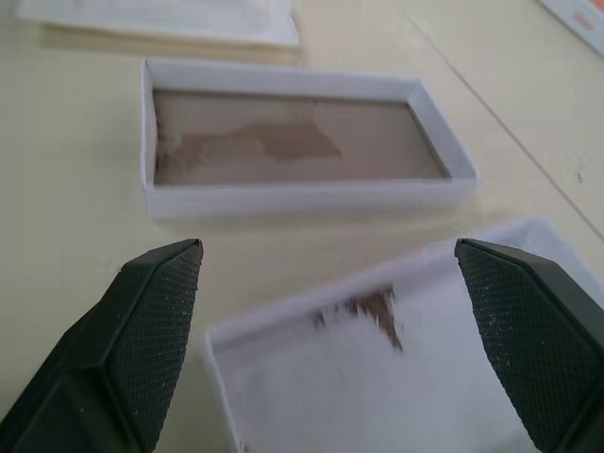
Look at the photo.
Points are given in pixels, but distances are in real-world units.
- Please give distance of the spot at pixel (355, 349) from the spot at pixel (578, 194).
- 223 millimetres
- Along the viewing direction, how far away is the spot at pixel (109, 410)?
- 58 millimetres
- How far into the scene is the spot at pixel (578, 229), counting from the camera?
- 245 millimetres
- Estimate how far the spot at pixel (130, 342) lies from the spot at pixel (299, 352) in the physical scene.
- 105 millimetres
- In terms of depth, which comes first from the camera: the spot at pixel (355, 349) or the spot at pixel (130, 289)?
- the spot at pixel (130, 289)
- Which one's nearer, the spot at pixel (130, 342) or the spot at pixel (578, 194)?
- the spot at pixel (130, 342)
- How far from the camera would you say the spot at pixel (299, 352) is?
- 156 millimetres
